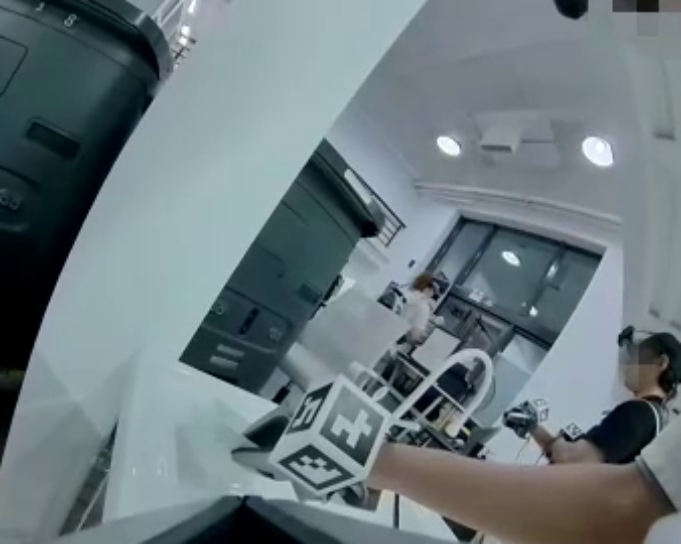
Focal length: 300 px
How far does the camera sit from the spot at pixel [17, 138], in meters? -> 0.402 m
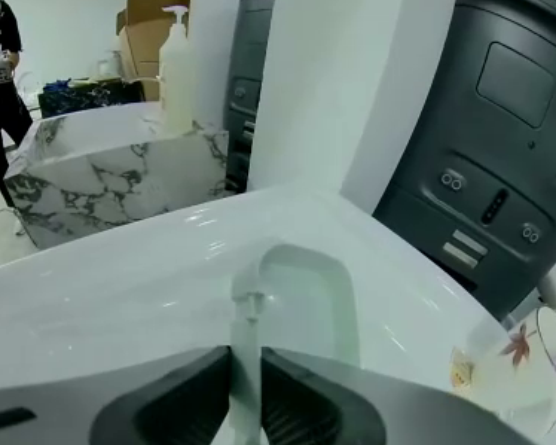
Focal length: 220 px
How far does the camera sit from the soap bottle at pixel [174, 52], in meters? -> 0.397 m
